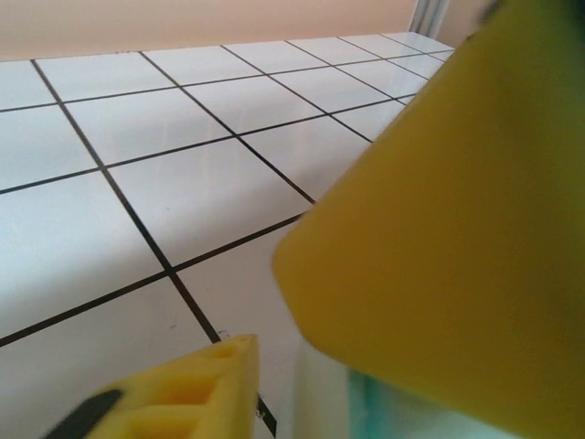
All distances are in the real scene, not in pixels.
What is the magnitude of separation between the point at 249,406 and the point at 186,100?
0.30m

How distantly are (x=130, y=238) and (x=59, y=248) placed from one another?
0.03 m

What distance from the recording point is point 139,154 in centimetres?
24.7

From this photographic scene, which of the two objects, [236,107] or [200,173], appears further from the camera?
[236,107]

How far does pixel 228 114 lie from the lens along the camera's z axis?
1.011 feet

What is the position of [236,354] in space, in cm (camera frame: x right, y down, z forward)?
(-1.2, 2.9, 8.0)

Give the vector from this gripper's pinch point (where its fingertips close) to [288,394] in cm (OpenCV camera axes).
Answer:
(-0.2, 3.3, 4.7)

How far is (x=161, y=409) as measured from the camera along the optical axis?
0.194ft

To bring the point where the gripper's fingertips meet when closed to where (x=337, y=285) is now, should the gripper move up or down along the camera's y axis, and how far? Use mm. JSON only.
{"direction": "up", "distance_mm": 27}

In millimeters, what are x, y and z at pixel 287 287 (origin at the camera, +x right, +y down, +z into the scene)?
(0, 8, 46)

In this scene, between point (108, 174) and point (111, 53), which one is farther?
point (111, 53)

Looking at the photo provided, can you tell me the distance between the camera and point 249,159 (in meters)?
0.26

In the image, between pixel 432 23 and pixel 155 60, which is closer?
pixel 155 60

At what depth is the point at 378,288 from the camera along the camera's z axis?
35 mm

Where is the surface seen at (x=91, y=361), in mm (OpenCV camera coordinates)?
(-77, 54, 139)

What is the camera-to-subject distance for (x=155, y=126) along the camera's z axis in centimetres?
27.7

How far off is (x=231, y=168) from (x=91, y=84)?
0.562ft

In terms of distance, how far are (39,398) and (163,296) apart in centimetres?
5.7

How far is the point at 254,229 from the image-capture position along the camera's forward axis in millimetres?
208

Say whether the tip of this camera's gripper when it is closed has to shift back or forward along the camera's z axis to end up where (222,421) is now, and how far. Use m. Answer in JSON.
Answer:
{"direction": "back", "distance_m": 0.038}

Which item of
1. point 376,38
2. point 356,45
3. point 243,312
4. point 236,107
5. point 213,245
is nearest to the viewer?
point 243,312

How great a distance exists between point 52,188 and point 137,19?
28.1 centimetres

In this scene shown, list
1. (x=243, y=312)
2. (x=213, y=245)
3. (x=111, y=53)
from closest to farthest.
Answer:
(x=243, y=312), (x=213, y=245), (x=111, y=53)

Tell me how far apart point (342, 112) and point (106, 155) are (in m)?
0.21

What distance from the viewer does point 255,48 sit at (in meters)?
0.45

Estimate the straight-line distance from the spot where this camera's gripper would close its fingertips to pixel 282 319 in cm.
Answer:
7.3

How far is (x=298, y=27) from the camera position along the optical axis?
20.88 inches
